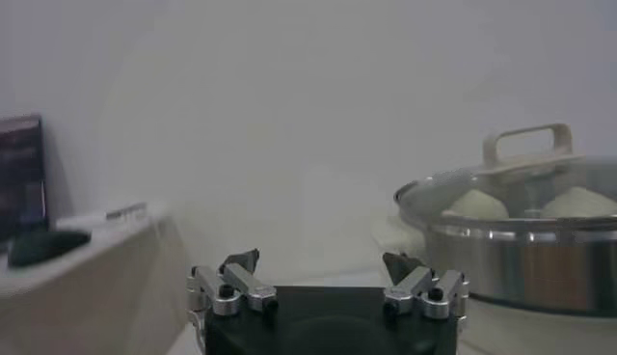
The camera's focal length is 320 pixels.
**Roughly how far is the surface at <151, 84> from the surface at <356, 266> in the actual scene? Roughly is fine.**
approx. 59 cm

**How much farther from the viewer is the surface at <83, 145> than the surface at <525, 51>? Roughly is fine.**
approx. 10 cm

**Find the depth of the surface at <418, 148>. Roughly is fine.**
approx. 66 cm

**What's the z-distance of the surface at <151, 84> from the camera? Roughly is fine.**
approx. 68 cm

**What distance separates the surface at <38, 146> from the camera? Roughly is fine.**
approx. 68 cm

**Distance of the surface at <156, 190> from the lens? Roughly is fine.**
approx. 70 cm

**Would you say the surface at <356, 266> sits under 200 cm away from the camera?**
yes

**Calculate the distance from the surface at <156, 190> to the surface at <418, 148>. Roughly is fine.**
approx. 58 cm

